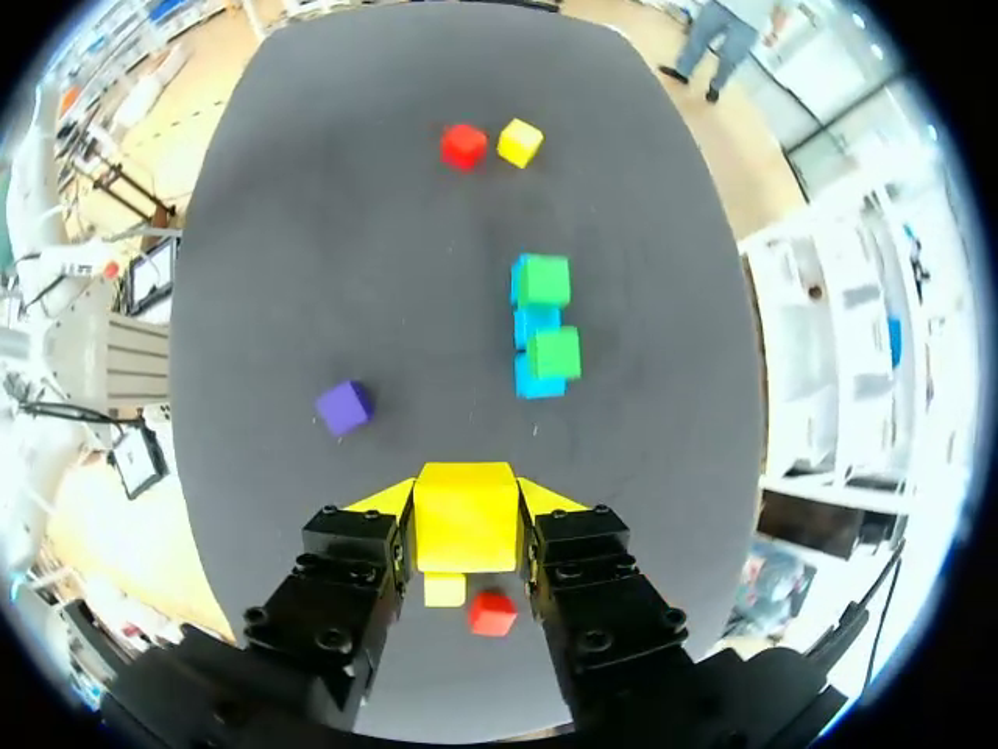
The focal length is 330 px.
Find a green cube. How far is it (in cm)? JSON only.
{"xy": [552, 350], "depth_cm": 20.9}
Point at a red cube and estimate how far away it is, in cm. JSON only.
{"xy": [462, 147], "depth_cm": 24.5}
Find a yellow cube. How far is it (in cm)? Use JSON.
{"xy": [521, 139], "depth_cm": 25.4}
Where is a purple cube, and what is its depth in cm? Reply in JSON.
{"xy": [345, 406], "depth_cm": 21.5}
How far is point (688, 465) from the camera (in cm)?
28.0
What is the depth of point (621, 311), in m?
0.282
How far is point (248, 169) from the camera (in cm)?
24.6
